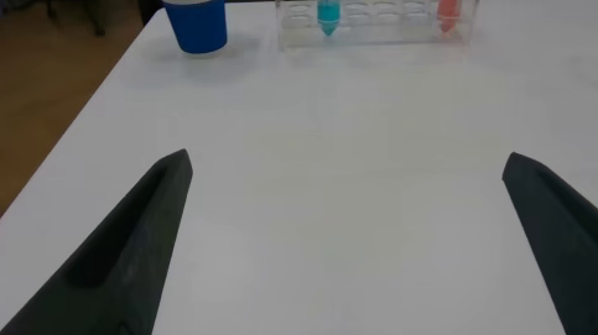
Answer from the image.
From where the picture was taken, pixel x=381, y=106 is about 39.8 centimeters away.
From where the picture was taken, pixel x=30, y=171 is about 149.2 centimeters away.
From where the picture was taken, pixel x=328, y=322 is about 23.5 centimeters away.
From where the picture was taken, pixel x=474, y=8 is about 48.2 centimeters away.
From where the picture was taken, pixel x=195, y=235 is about 29.0 centimeters away.
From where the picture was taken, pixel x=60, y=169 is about 35.1 centimeters away.
